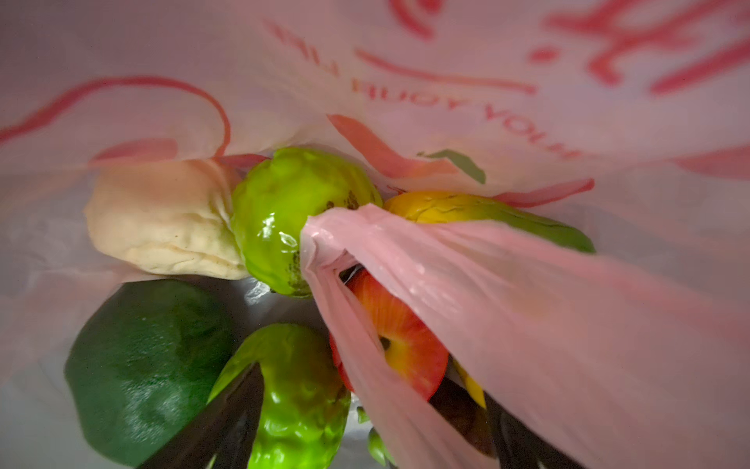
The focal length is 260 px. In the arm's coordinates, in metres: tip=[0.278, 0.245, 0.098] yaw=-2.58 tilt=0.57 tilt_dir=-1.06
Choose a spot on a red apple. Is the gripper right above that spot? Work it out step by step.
Red apple: pixel (415, 350)
Where the gripper would land: (367, 378)
Gap right in the picture ≈ 0.023 m
Gap up in the picture ≈ 0.001 m
Picture right, in the arm's axes = (cos(yaw), sin(yaw)) = (cos(-2.58), sin(-2.58)) = (-0.846, -0.533)
Picture up, in the arm's axes = (-sin(yaw), cos(yaw)) = (0.533, -0.846)
Move = gap right * picture right + gap up * picture up = 0.023 * (-0.846, -0.533) + 0.001 * (0.533, -0.846) = (-0.019, -0.013) m
New position = tip + move = (0.278, 0.245) + (-0.019, -0.013) = (0.259, 0.232) m
Length of the move = sqrt((-0.019)^2 + (-0.013)^2) = 0.023 m
Lined up (within 0.02 m)? 0.023 >= 0.02, so no
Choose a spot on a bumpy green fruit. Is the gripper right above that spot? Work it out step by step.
Bumpy green fruit: pixel (303, 183)
Where the gripper would land: (367, 378)
Gap right in the picture ≈ -0.027 m
Gap up in the picture ≈ 0.071 m
Picture right, in the arm's axes = (cos(yaw), sin(yaw)) = (cos(-2.58), sin(-2.58)) = (-0.846, -0.533)
Picture up, in the arm's axes = (-sin(yaw), cos(yaw)) = (0.533, -0.846)
Move = gap right * picture right + gap up * picture up = -0.027 * (-0.846, -0.533) + 0.071 * (0.533, -0.846) = (0.061, -0.046) m
New position = tip + move = (0.278, 0.245) + (0.061, -0.046) = (0.339, 0.199) m
Length of the move = sqrt(0.061^2 + (-0.046)^2) = 0.076 m
Lined up (within 0.02 m)? 0.076 >= 0.02, so no
